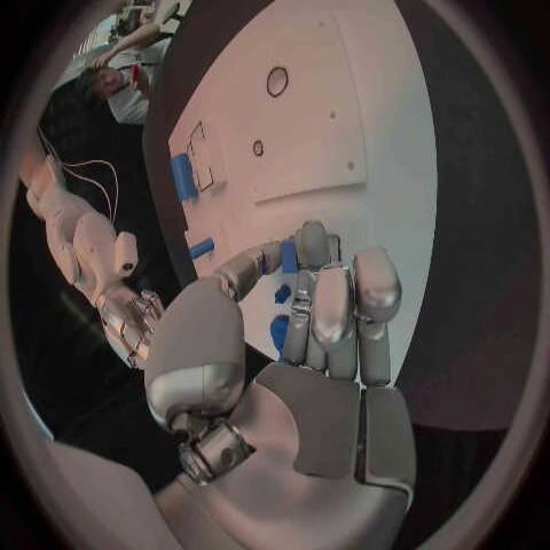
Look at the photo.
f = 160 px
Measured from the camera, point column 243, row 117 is 0.126 metres away.
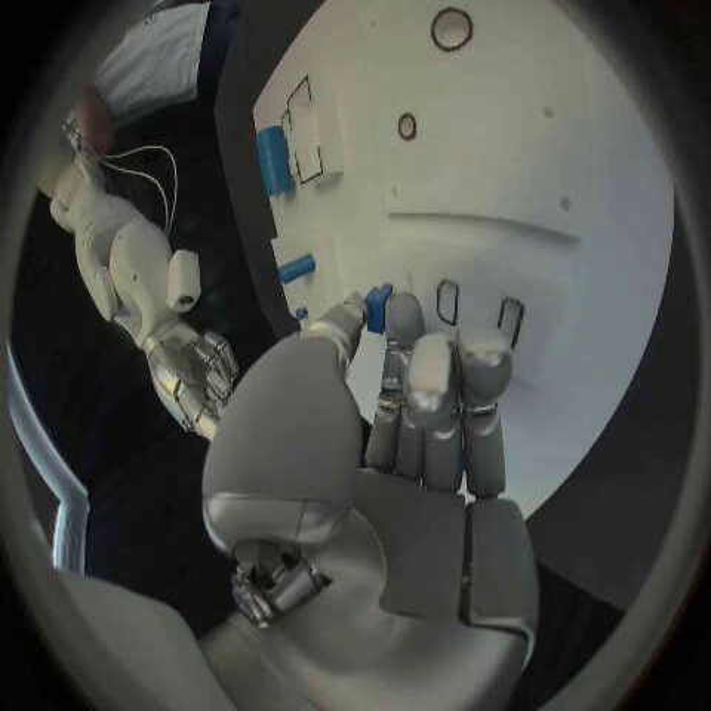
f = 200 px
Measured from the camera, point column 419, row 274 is 0.123 metres away.
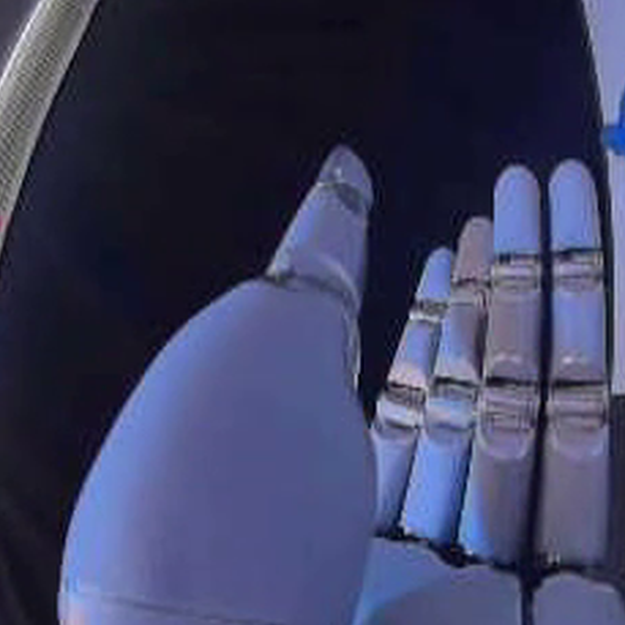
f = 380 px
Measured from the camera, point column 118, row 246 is 0.844 metres away.
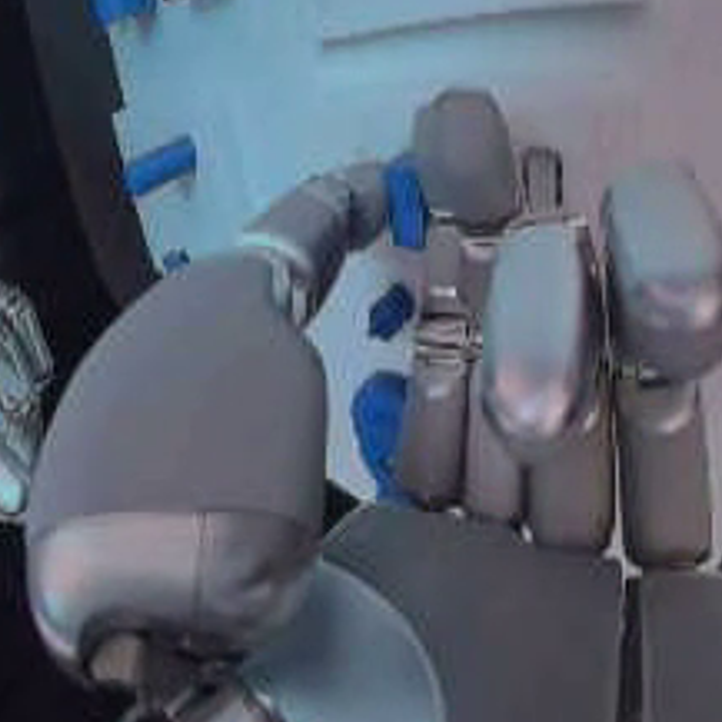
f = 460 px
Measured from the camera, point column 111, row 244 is 0.440 metres away.
